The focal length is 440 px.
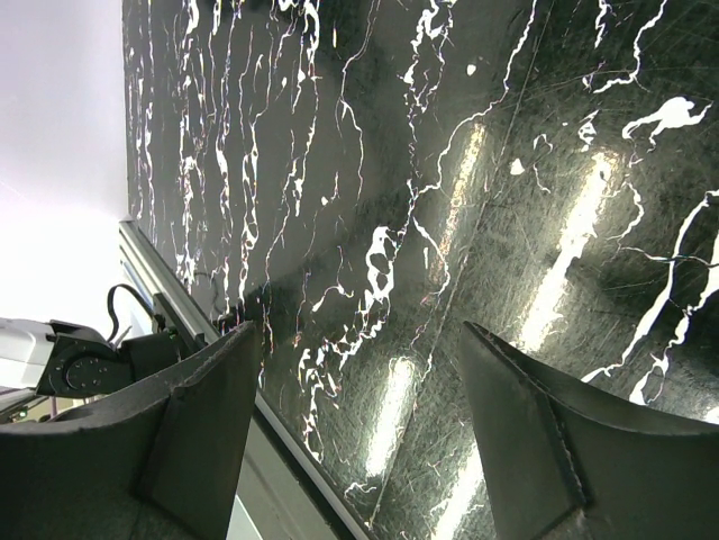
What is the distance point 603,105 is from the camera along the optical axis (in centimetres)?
15.3

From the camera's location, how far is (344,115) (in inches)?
10.18

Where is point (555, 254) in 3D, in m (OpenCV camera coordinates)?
(0.076, -0.008, 0.174)

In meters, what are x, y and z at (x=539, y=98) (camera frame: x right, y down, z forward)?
(0.068, -0.068, 0.170)

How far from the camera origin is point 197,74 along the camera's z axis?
1.338 ft

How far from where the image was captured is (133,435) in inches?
2.65

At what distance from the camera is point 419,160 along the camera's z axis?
220 mm

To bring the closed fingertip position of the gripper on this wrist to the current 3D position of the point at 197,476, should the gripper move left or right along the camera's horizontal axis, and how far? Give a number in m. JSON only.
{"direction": "left", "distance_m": 0.034}

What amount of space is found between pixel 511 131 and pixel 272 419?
316 millimetres

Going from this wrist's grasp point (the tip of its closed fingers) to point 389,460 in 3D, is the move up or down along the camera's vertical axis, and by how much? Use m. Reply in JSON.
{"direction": "down", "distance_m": 0.096}

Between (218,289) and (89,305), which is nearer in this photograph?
(218,289)

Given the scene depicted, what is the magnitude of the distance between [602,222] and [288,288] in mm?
231

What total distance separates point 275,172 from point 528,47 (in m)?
0.203

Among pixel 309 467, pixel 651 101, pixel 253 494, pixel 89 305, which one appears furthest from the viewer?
pixel 89 305

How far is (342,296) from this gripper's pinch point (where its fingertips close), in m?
0.137

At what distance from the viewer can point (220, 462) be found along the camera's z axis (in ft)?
0.353

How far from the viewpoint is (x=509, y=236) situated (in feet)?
0.618

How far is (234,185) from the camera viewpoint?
0.380m

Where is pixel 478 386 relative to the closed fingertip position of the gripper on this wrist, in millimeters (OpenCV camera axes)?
(35, 13, -21)

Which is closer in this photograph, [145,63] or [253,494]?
[253,494]

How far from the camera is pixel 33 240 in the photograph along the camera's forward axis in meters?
0.664

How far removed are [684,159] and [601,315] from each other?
0.059m

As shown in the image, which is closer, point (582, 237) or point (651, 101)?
point (651, 101)

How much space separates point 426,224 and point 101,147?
0.624 metres

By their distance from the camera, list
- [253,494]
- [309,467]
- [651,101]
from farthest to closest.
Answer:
1. [253,494]
2. [309,467]
3. [651,101]

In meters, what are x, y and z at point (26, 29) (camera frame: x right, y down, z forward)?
(-0.418, -0.303, 0.540)

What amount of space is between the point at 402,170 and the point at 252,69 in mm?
176
